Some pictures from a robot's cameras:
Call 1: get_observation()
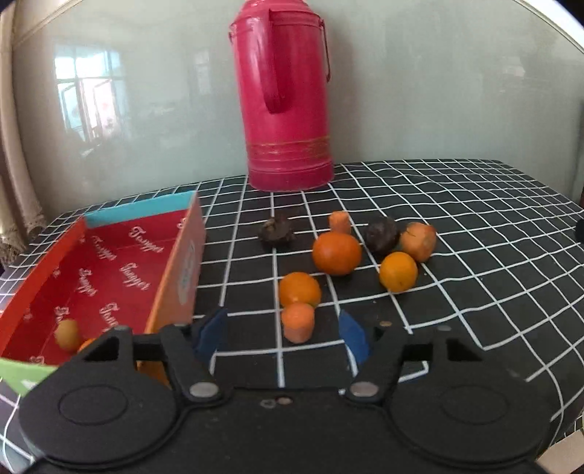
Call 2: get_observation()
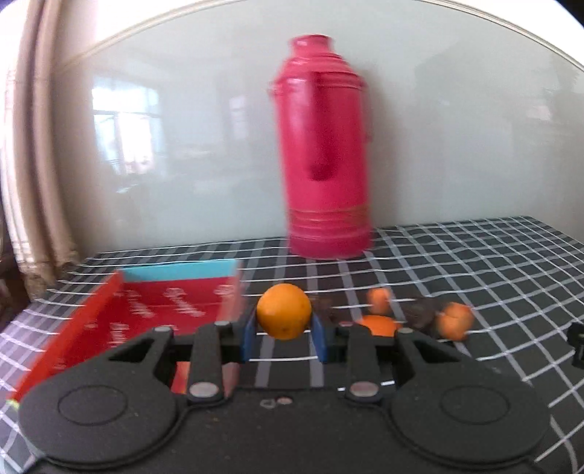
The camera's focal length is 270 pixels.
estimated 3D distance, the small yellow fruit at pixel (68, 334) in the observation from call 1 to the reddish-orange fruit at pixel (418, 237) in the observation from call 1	12.2 inches.
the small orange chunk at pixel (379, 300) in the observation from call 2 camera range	10.6 inches.
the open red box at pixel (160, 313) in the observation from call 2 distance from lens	12.0 inches.
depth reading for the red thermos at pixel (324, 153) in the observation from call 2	13.8 inches.
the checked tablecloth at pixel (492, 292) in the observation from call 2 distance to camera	10.5 inches.
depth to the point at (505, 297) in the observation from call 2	9.8 inches.
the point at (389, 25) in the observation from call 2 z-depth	15.5 inches.
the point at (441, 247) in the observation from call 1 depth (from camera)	9.9 inches.
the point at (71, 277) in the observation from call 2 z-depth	17.1 inches.
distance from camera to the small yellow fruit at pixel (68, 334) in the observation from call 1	6.2 inches.
